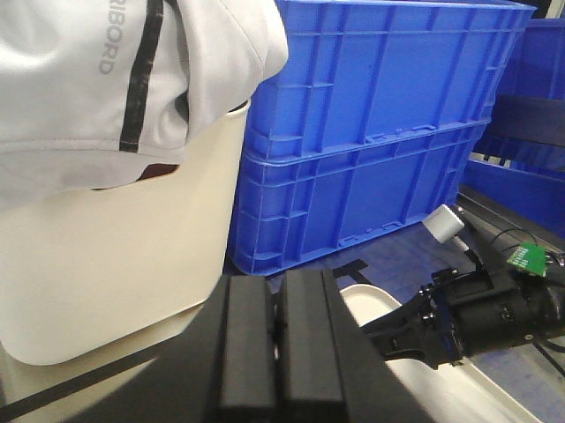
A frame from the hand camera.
- How do the spot at pixel (236, 390) and the spot at pixel (132, 80) compare, which is closer to the camera? Tell me briefly.
- The spot at pixel (236, 390) sits closer.
- Compute the depth of the spot at pixel (197, 54) in camera coordinates. Tell me briefly.
- 23.6cm or so.
- How far is the spot at pixel (124, 330) from me, looking through this camera? Tell me briefly.
- The spot at pixel (124, 330) sits about 44.0cm away.
